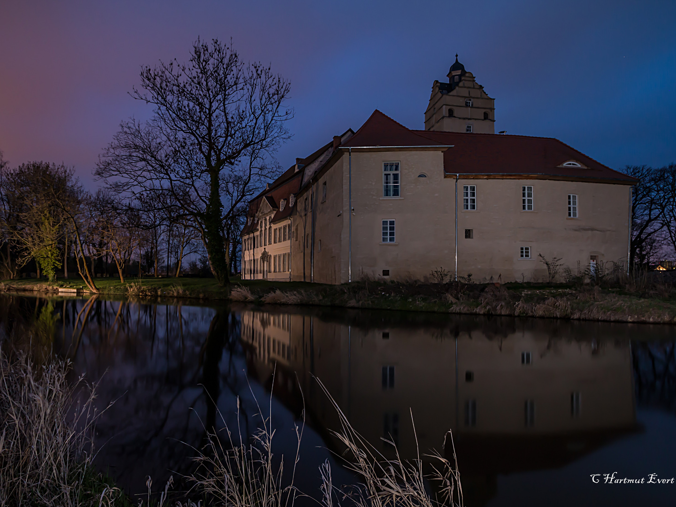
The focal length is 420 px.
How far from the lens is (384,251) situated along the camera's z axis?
79.1ft

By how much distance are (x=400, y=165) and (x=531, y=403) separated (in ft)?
67.6

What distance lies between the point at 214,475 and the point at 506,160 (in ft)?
92.6

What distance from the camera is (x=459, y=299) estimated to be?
16418 mm

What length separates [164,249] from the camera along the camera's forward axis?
56.6 metres

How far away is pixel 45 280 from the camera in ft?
124

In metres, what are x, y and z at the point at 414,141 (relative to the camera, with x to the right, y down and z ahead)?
(4.40, -6.50, 24.55)

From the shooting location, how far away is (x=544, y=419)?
4.63 meters

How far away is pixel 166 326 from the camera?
12690 millimetres

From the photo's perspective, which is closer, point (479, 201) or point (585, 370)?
point (585, 370)

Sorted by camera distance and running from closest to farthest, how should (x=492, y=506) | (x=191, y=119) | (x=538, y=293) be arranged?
1. (x=492, y=506)
2. (x=538, y=293)
3. (x=191, y=119)

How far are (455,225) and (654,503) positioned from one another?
22.9 m

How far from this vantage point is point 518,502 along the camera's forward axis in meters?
2.89

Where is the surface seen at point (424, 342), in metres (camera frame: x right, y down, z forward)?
(1.93, 2.00, 9.49)

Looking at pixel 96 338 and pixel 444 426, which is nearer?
pixel 444 426

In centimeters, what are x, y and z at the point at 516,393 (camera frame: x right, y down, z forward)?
(237, 186, 569)

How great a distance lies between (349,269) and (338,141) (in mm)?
13536

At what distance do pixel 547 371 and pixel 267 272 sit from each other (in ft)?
126

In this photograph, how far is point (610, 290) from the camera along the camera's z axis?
57.0 ft

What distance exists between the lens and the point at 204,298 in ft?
81.9

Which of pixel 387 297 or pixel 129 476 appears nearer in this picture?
pixel 129 476

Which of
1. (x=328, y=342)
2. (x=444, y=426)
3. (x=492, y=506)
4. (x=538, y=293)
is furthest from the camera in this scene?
(x=538, y=293)

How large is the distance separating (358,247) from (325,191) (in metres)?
6.20
